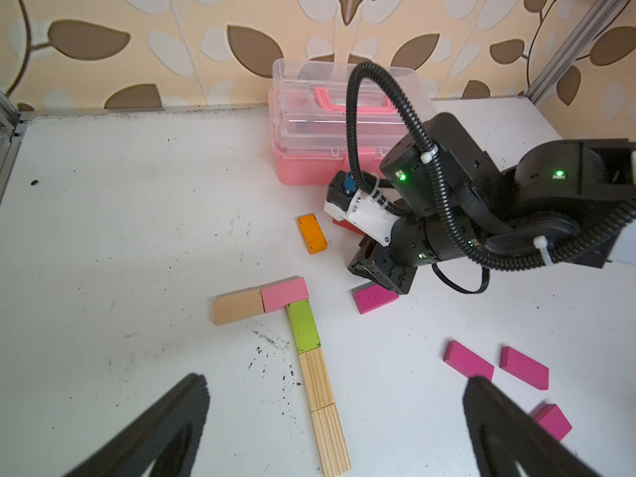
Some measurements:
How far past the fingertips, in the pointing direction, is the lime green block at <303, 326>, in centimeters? 19.0 cm.
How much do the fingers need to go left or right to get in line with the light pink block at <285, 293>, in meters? 0.069 m to the left.
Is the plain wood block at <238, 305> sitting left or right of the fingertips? Left.
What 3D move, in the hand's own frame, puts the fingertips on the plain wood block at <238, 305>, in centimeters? 12.5 cm to the left, 13.6 cm down, 20.1 cm forward.
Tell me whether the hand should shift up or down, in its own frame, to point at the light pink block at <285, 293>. Down.
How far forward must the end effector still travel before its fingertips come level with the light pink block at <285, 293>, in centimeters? 22.0 cm.
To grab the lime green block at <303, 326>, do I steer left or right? Left.
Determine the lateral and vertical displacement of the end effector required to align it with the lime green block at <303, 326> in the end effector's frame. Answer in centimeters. 4.3 cm to the left, 15.8 cm down.
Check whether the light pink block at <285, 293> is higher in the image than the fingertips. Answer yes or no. Yes.
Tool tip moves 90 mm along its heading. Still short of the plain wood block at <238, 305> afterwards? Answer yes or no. Yes.
